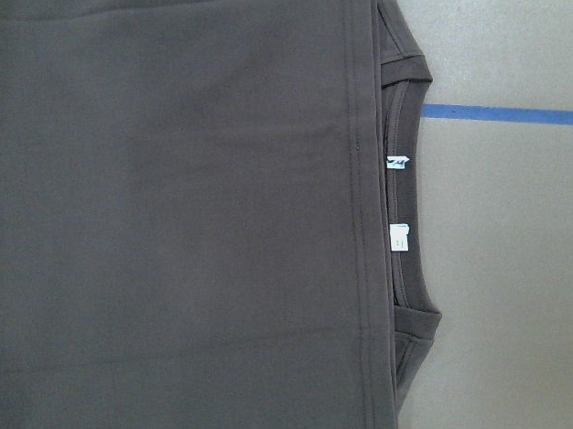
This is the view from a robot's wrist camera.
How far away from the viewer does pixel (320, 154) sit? 310 millimeters, roughly.
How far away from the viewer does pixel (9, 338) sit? 325 millimeters, roughly.
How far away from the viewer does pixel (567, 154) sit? 294 millimeters, roughly.
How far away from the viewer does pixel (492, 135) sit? 300 millimeters, roughly.
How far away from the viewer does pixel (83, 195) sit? 329 millimeters, roughly.
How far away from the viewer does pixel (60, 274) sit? 325 millimeters, roughly.
